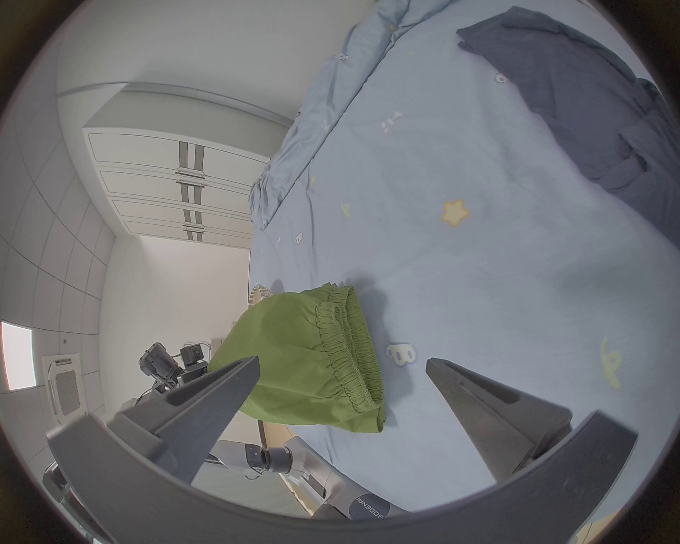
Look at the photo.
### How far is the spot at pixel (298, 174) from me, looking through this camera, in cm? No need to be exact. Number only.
64

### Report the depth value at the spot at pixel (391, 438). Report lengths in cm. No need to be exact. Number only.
21

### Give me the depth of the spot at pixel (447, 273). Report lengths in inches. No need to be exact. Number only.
8

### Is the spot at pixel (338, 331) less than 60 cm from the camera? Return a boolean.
true

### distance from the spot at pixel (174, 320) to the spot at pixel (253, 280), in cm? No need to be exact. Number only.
283

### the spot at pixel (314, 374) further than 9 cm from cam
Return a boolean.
true

